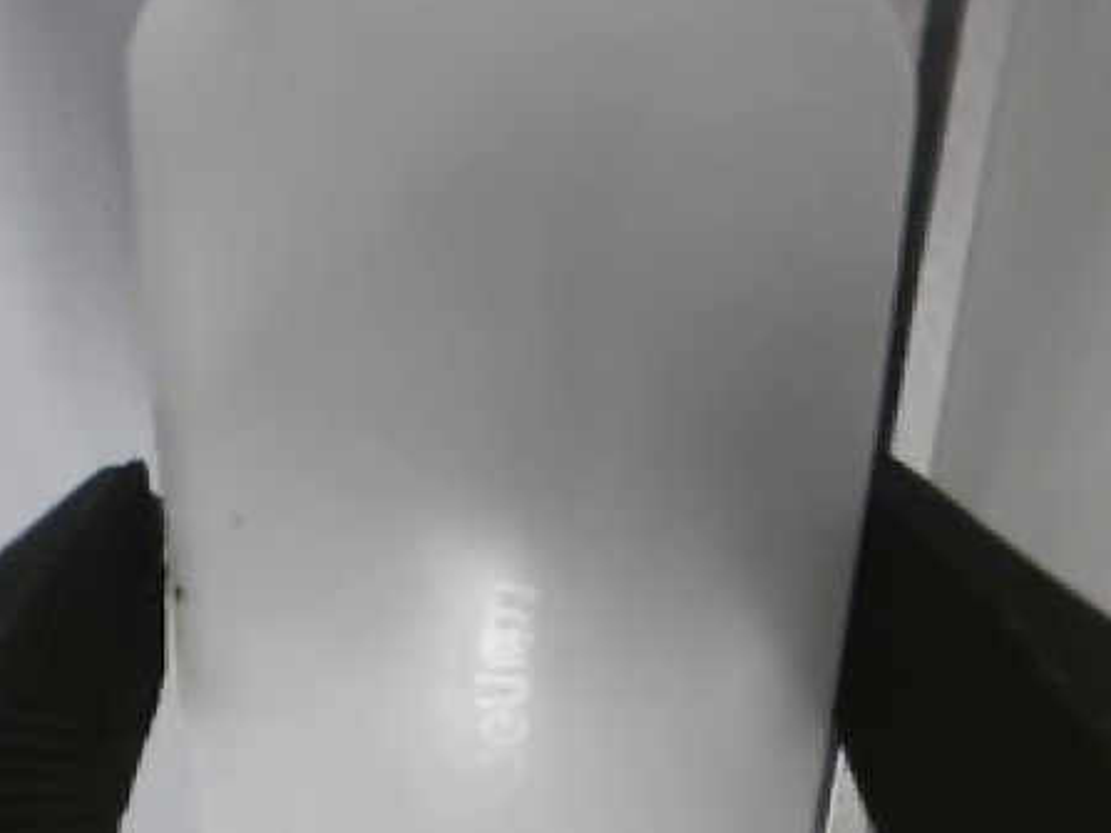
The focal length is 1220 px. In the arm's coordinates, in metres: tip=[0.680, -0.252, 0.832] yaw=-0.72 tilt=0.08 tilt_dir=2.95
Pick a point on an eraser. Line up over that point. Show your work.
Eraser: pixel (510, 508)
Spot straight below the gripper: (488, 541)
Offset right in the image ≈ 0.002 m
Offset up in the image ≈ 0.013 m
Image right, in the arm's axes = (cos(yaw), sin(yaw)) = (cos(-0.72), sin(-0.72)) = (0.752, -0.659)
Image up, in the arm's axes = (-sin(yaw), cos(yaw)) = (0.659, 0.752)
Move = offset right × image right + offset up × image up = 0.002 × (0.752, -0.659) + 0.013 × (0.659, 0.752) = (0.010, 0.008) m
New position = tip + move = (0.680, -0.252) + (0.010, 0.008) = (0.690, -0.244) m
Distance to move = √(0.010² + 0.008²) = 0.013 m
Lined up to begin with (within 0.02 m)? 0.013 < 0.02, so yes
